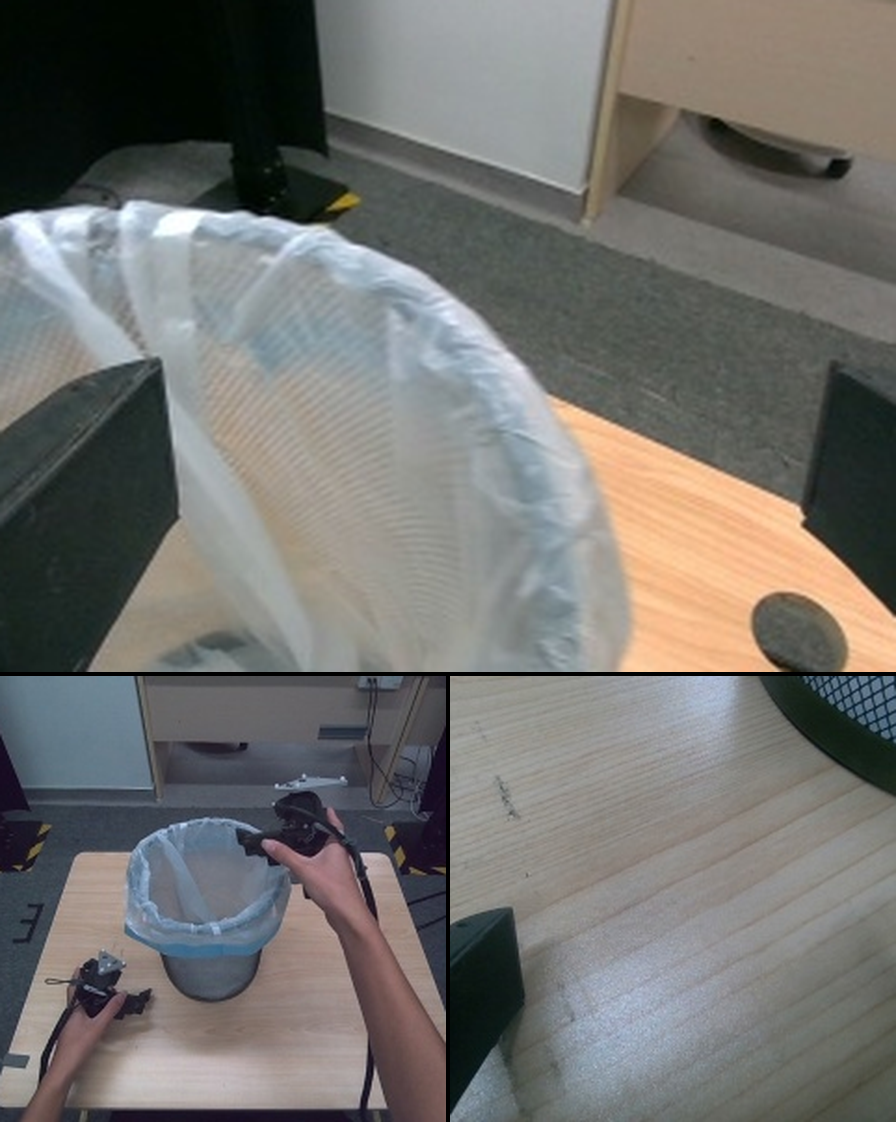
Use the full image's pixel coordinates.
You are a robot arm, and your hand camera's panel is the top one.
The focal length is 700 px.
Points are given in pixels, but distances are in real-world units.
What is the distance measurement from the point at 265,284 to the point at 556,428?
10.1 centimetres

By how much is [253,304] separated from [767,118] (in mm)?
1347

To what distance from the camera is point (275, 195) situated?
170.3 centimetres

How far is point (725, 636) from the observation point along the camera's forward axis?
0.388 metres

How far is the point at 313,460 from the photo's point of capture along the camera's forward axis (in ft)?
0.828

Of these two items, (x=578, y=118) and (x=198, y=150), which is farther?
(x=198, y=150)

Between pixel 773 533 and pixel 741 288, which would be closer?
pixel 773 533

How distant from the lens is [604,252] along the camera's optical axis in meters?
1.585

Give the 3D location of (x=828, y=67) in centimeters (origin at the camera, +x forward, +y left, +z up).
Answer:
(120.6, -65.2, 46.1)

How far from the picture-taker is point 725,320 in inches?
56.39

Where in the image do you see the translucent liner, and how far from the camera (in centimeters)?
(361, 438), 22.3 centimeters

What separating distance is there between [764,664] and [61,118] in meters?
1.782

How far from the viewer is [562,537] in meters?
0.133

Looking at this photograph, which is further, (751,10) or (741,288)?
(741,288)

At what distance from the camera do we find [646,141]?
5.891ft

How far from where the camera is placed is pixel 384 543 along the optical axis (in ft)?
0.807

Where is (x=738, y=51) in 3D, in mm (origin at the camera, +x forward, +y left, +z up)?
(1268, -525, 515)

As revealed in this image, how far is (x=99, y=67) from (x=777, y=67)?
1479 mm
